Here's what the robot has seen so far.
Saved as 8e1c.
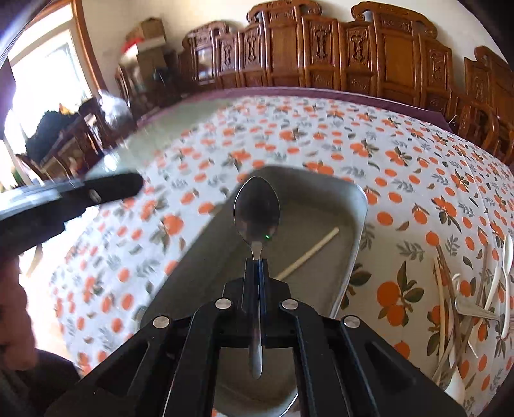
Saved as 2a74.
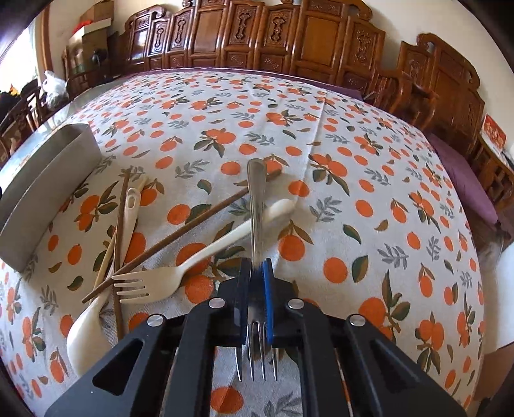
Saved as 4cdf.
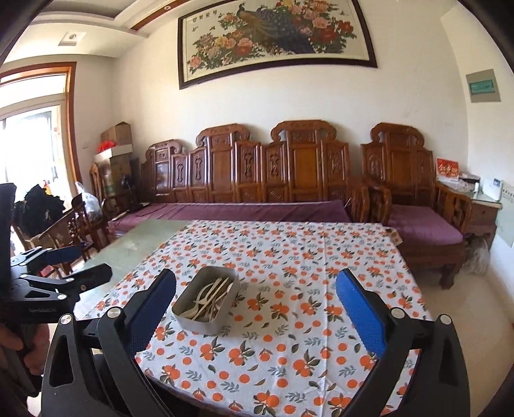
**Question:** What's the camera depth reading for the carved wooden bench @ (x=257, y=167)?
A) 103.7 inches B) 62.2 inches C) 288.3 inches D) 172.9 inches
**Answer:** B

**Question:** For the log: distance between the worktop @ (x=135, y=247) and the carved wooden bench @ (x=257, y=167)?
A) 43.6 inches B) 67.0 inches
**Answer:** A

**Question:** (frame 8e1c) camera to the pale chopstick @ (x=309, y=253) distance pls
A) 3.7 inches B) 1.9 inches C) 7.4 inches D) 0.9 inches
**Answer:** C

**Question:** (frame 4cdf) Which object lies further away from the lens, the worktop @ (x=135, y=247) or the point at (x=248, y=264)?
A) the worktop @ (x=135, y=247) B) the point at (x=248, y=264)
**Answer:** A

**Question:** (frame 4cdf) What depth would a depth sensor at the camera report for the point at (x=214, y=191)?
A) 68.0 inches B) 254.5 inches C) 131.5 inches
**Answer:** A

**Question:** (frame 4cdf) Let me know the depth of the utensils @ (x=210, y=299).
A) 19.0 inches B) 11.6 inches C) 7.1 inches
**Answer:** A

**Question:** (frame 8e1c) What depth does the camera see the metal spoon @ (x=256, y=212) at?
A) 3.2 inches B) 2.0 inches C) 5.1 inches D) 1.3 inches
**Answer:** C

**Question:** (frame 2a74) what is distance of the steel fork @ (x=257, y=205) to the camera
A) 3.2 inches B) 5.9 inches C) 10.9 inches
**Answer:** B

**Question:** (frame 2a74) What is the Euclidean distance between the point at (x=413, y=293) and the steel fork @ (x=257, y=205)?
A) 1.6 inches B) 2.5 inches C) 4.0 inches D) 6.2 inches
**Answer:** D

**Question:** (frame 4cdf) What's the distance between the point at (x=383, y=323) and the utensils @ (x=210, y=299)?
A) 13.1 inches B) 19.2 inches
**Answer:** B

